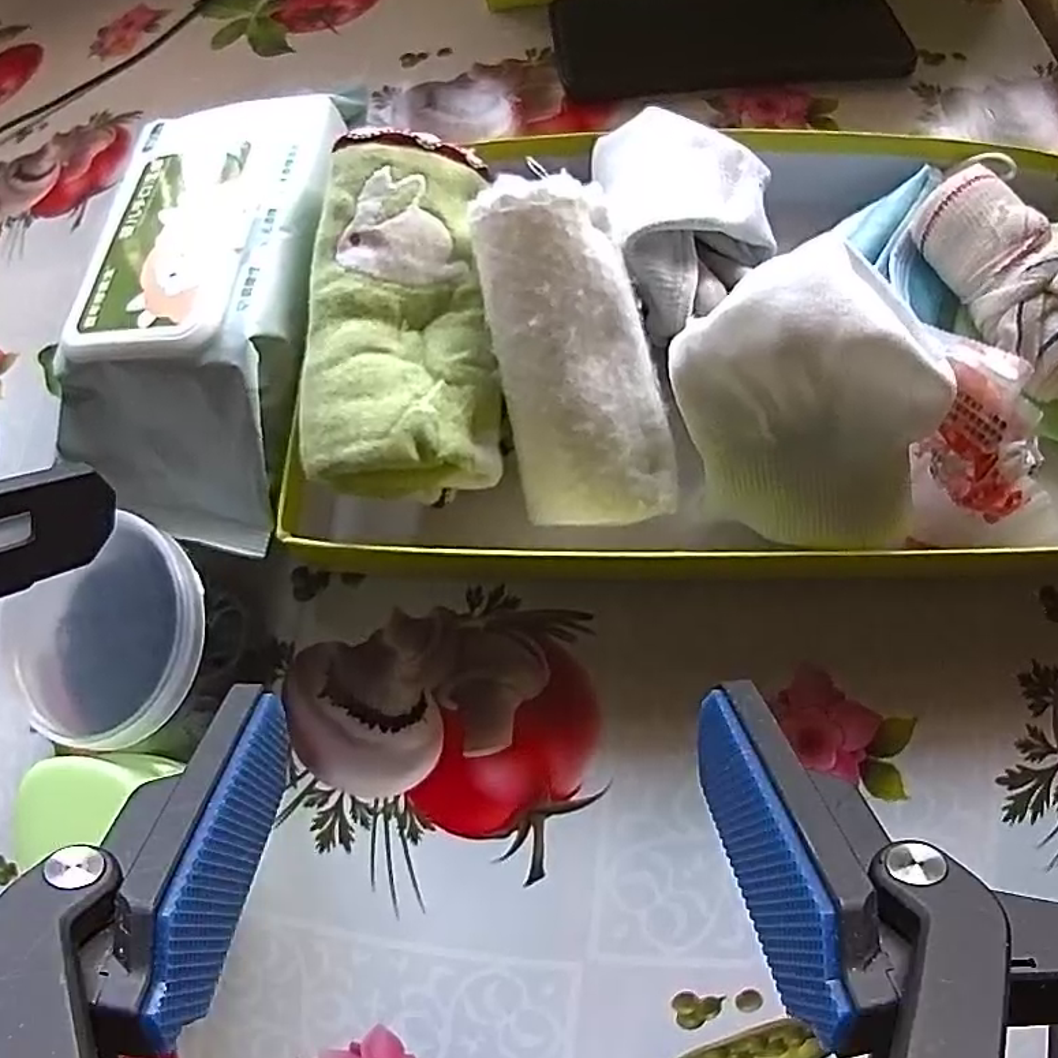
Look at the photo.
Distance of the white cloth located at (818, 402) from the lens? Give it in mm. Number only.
205
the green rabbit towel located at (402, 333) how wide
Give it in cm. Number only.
5.4
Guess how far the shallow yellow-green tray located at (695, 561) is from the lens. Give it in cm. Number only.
22.4
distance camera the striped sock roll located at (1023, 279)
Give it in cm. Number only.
21.3
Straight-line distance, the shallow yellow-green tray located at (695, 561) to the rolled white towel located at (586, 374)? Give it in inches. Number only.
2.4
